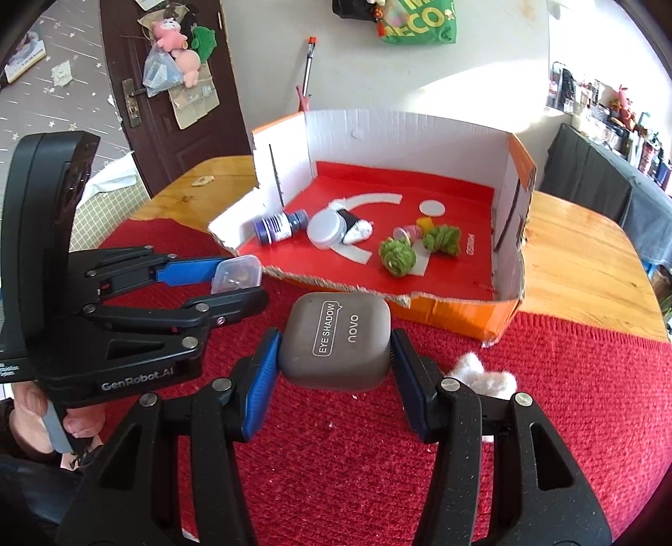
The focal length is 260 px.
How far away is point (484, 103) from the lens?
0.874 metres

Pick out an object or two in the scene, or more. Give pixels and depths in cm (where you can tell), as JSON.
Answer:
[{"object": "white cotton tuft", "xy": [483, 375], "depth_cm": 14.0}, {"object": "red cloth", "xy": [567, 420]}]

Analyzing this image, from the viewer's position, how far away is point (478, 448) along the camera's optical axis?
46 millimetres

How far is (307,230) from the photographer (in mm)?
266

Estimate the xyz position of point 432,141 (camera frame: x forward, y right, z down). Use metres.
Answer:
(0.279, 0.122, -0.157)

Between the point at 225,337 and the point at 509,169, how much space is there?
0.337 m

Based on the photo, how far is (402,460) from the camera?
12.5 centimetres

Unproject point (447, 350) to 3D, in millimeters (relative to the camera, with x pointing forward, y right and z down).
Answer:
(175, 85, 62)

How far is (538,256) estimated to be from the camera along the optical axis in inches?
9.20

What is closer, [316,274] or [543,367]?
[543,367]

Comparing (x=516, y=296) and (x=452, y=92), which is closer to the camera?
(x=516, y=296)

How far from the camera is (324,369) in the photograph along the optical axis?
0.098m

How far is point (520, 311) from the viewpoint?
18.6cm

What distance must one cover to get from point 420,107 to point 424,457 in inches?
52.43

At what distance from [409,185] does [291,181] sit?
16.2cm

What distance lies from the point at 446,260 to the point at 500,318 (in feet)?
0.325

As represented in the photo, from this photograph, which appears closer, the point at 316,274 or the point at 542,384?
the point at 542,384

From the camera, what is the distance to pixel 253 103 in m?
1.373
